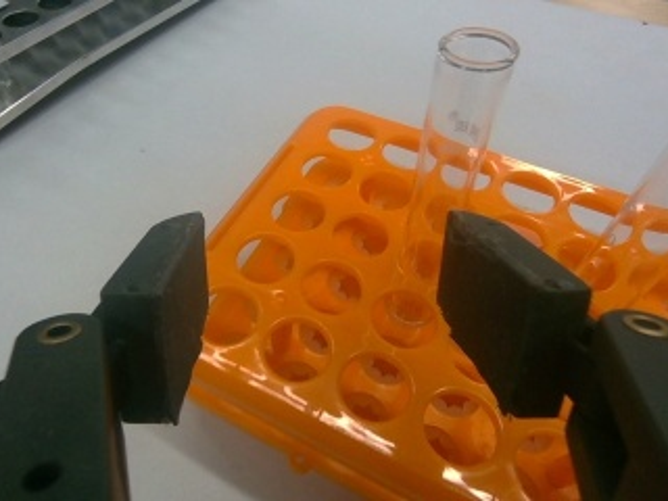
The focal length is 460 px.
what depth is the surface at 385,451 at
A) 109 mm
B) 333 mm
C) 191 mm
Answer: A
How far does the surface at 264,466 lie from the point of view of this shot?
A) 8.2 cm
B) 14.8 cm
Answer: B
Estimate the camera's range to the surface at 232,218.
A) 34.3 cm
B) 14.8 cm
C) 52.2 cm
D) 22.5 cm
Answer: B
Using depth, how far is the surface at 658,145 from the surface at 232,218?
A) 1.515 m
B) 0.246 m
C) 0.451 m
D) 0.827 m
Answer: B
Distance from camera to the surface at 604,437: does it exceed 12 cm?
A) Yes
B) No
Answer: B
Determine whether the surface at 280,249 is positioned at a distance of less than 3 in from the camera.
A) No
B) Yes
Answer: A
